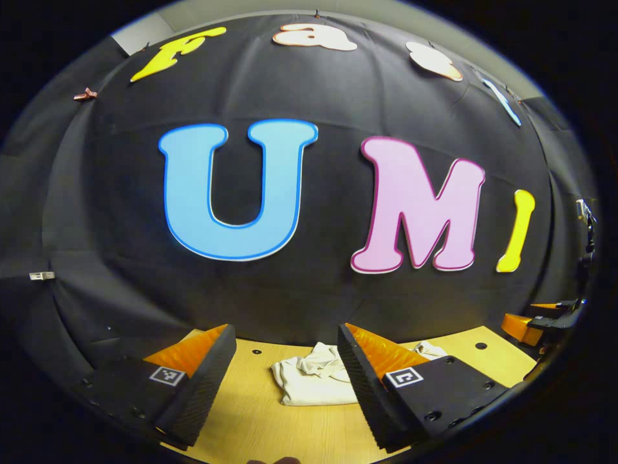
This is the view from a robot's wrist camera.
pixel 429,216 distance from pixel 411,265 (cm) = 12.6
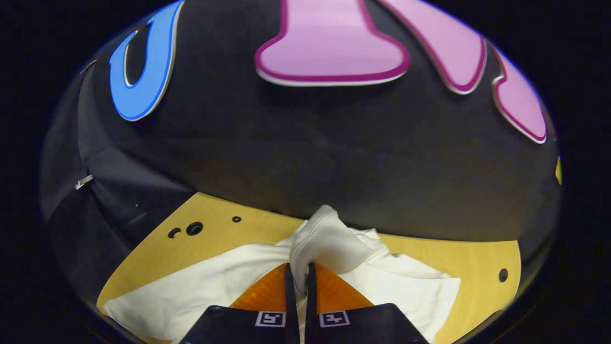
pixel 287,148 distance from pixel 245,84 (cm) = 9.7
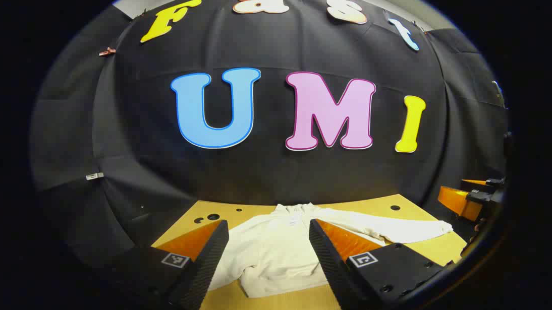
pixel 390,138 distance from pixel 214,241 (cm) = 74.0
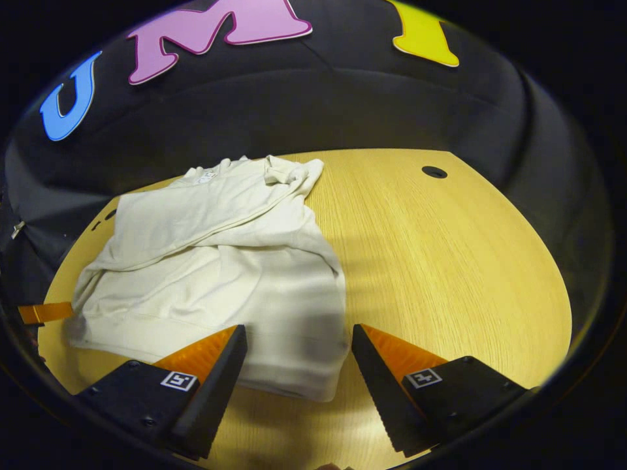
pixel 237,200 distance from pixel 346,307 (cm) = 25.0
